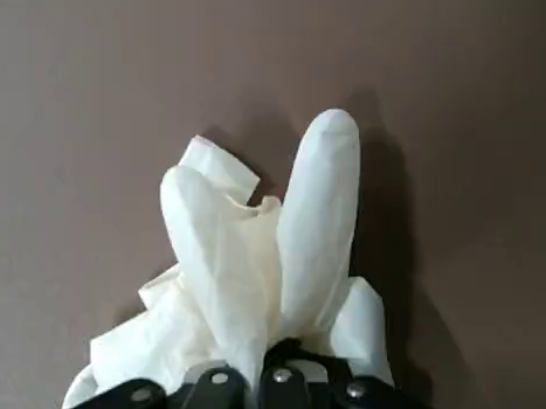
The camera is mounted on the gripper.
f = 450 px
Quick one: depth of pixel 486,74? [millimeters] Leave out the unit.
Answer: 161
Quick one: depth of the gloves near 253,271? [millimeters] Leave out the unit.
Answer: 132
Quick one: depth of pixel 409,179? [millimeters] Leave out the unit.
Answer: 161
Quick one: depth of pixel 239,277? [millimeters] Leave out the unit.
Answer: 130
Quick one: depth of pixel 247,335? [millimeters] Leave out the unit.
Answer: 124
